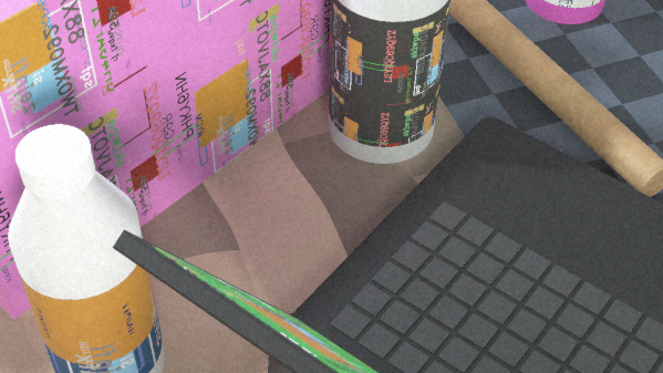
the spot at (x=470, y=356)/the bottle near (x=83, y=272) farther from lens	spot at (x=470, y=356)
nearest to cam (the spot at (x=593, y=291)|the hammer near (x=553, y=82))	spot at (x=593, y=291)
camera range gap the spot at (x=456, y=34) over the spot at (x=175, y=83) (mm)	174
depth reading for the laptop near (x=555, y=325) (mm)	542
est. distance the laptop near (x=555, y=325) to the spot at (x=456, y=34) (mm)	262
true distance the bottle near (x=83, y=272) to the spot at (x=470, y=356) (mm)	209
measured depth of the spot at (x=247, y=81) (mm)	602
